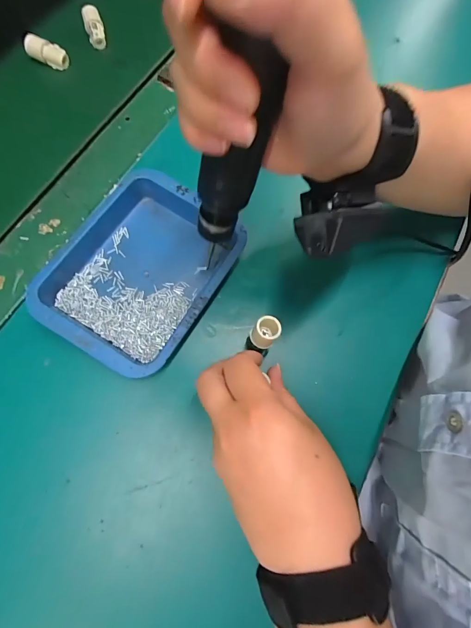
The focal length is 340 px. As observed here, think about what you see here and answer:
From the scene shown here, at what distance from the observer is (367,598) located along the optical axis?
0.169 m

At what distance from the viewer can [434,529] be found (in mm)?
166

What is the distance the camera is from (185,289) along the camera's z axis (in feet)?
0.953

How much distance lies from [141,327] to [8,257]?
0.131 m

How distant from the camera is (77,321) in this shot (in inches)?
10.59

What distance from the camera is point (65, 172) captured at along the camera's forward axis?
1.050 feet

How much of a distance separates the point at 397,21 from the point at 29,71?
615mm

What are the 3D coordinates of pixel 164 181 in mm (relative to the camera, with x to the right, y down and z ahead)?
(-61, -115, 295)

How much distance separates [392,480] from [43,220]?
34.9 cm

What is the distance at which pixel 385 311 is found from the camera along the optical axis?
0.318 m

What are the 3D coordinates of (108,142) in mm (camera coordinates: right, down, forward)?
(-124, -169, 333)

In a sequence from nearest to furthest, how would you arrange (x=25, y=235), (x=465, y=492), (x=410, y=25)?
(x=465, y=492), (x=25, y=235), (x=410, y=25)

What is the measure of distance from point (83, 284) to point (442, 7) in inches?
30.55

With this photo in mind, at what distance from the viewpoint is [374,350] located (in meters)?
0.309

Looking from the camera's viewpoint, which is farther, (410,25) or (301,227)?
(410,25)

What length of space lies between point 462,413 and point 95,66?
47.2 centimetres

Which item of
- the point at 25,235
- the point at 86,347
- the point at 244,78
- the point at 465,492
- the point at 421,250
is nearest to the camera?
the point at 244,78

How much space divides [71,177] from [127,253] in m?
0.096

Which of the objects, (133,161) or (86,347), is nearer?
(86,347)

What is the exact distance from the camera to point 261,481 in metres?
0.187

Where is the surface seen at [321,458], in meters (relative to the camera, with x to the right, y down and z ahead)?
(0.048, 0.081, 0.191)

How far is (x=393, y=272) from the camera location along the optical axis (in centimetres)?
32.3

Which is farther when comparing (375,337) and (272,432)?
(375,337)
